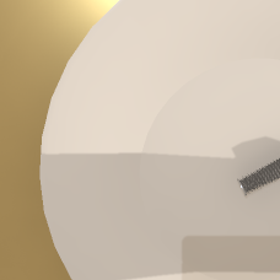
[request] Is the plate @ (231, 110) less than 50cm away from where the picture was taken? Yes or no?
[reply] Yes.
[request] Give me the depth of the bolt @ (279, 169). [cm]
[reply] The range from the camera to the bolt @ (279, 169) is 18.3cm.
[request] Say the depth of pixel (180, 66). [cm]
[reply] The image puts pixel (180, 66) at a depth of 19.1cm.
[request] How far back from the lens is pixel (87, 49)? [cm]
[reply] From the viewpoint of this photo, pixel (87, 49) is 18.3cm away.
